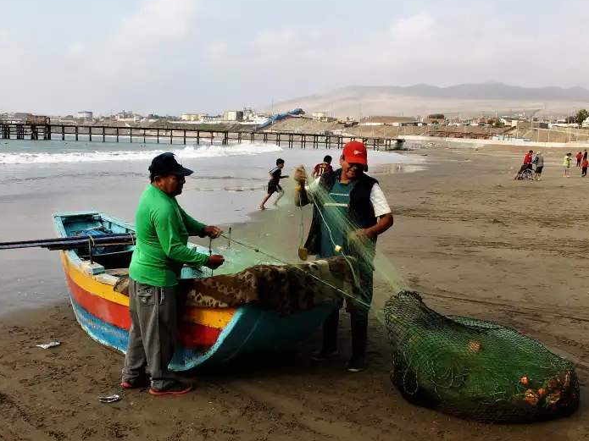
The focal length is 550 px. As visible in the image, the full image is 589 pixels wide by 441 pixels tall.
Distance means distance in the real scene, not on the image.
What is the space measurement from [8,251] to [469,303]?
822 centimetres

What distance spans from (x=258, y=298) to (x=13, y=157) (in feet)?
136

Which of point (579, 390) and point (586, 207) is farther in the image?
point (586, 207)

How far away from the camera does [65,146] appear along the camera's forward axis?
69869mm

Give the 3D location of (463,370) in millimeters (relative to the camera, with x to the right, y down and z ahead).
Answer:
(1363, 1213, 4416)

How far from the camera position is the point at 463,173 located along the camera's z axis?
115 ft

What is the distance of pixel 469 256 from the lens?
10.2 meters

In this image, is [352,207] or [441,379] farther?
[352,207]

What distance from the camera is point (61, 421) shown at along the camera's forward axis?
14.4 feet

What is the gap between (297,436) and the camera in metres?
4.15

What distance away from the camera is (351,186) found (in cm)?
536

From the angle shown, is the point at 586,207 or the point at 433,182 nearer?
the point at 586,207

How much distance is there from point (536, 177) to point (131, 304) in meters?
27.6

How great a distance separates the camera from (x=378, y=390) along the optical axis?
491cm

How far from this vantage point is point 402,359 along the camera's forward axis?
477cm

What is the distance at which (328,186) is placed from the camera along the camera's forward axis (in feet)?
18.2

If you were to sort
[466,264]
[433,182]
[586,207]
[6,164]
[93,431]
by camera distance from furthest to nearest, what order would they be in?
[6,164] > [433,182] > [586,207] > [466,264] > [93,431]

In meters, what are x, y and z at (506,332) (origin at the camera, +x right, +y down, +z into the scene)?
(2.02, 1.07, 5.21)

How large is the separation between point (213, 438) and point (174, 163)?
2.24 m

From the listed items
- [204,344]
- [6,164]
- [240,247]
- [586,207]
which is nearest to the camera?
[204,344]

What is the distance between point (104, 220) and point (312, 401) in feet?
19.2

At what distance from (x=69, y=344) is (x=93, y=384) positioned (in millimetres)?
1226

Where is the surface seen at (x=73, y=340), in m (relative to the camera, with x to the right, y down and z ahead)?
(-2.50, 1.36, 6.19)
